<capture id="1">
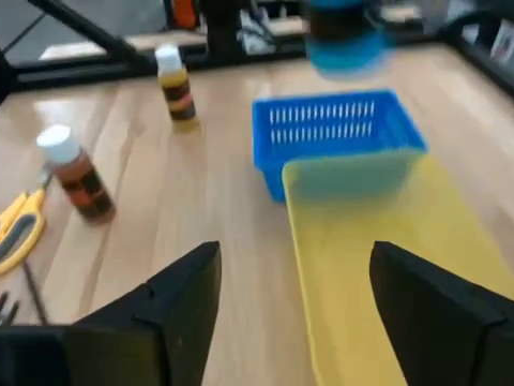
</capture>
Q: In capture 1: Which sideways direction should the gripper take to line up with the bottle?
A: left
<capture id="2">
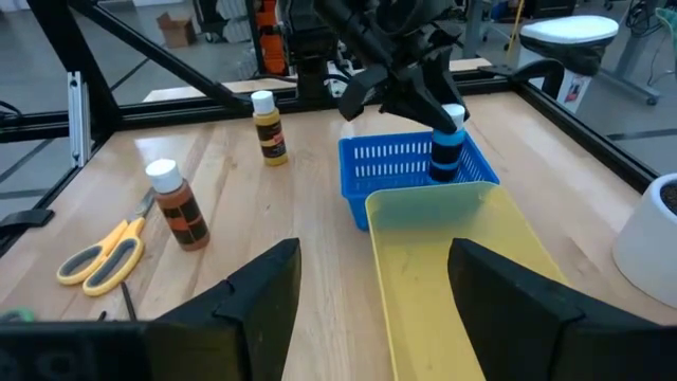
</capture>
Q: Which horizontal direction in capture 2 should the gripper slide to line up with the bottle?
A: left
